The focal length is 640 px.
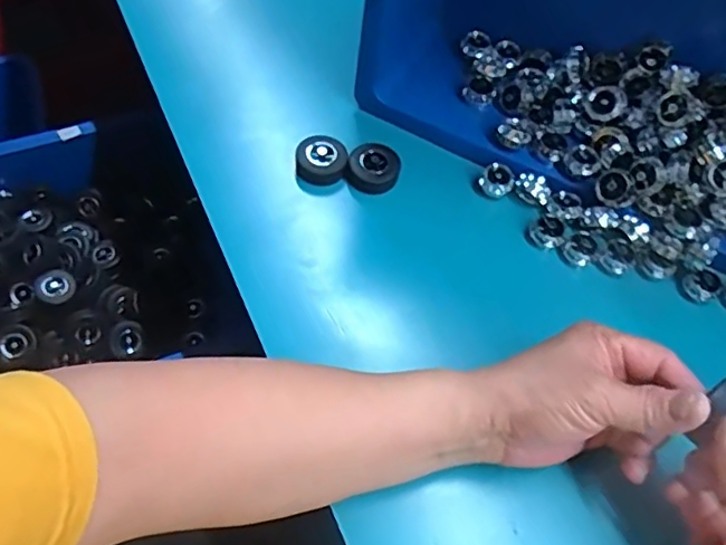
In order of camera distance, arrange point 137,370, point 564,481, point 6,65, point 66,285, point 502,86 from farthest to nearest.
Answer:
1. point 6,65
2. point 66,285
3. point 502,86
4. point 564,481
5. point 137,370

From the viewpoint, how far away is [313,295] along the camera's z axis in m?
0.42

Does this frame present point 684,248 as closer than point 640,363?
No

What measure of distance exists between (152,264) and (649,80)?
1.633ft

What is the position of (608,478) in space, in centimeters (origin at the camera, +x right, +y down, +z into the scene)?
(13.7, 11.5, 35.9)

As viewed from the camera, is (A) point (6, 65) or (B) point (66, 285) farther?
(A) point (6, 65)

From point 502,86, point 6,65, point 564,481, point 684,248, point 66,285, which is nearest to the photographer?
point 564,481

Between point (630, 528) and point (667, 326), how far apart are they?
15.2cm

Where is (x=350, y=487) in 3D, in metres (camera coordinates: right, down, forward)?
(-0.007, 0.113, 0.339)

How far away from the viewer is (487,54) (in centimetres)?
52.2

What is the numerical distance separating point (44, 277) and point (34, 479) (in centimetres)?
40.0

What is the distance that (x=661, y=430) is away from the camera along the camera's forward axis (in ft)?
1.04

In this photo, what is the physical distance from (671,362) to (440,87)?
287mm

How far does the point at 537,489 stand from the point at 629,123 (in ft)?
0.94

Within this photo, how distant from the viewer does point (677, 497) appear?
0.32 meters

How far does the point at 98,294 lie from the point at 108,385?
0.36 meters

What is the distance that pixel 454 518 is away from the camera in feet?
1.15

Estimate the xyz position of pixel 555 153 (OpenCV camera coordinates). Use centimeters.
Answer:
(14.3, -8.8, 47.6)

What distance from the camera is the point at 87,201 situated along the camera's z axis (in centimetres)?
71.3

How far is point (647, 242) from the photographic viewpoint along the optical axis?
1.483ft

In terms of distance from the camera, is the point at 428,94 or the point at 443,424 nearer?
the point at 443,424

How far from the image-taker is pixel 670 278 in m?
0.45

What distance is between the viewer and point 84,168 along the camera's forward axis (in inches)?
28.37
